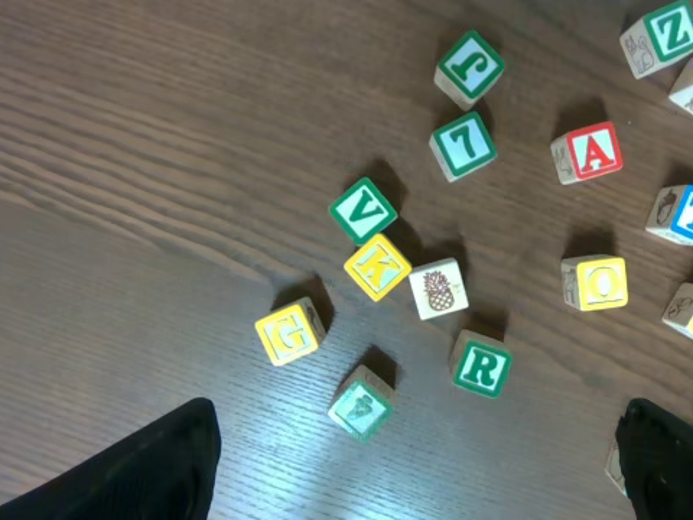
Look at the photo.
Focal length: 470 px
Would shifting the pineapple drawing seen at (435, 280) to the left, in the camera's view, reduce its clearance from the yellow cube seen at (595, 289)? no
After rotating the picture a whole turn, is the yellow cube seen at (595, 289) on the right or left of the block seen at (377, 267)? right
